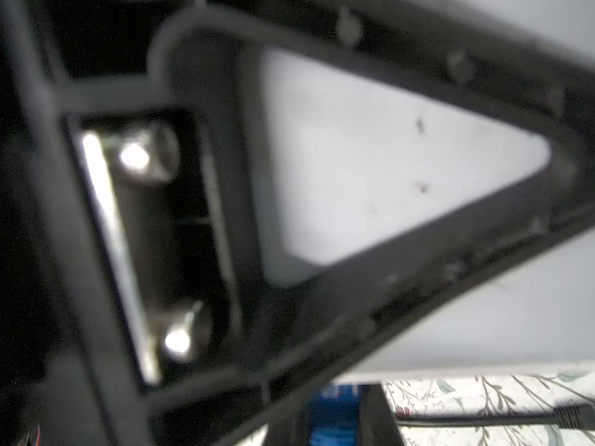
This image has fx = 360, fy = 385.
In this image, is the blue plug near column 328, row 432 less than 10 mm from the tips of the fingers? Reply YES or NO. NO
